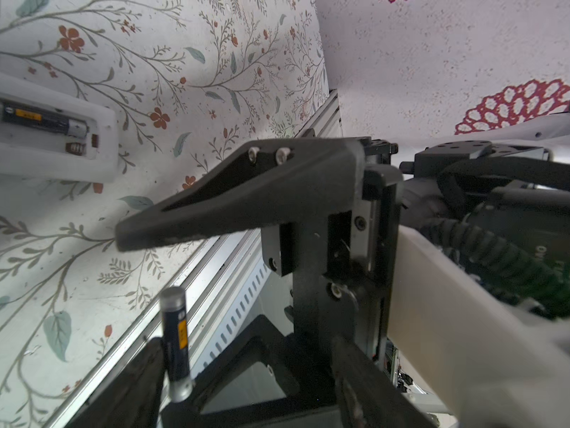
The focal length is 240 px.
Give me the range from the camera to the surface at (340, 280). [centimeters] approximately 10.5 centimeters
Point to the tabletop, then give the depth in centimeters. (24, 259), 12.4 centimeters
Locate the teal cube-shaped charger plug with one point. no teal cube-shaped charger plug in this image
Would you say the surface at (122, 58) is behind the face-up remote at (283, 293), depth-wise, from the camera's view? not in the image
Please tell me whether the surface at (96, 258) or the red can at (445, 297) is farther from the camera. not visible
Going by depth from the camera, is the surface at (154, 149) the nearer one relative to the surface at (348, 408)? no
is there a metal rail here yes
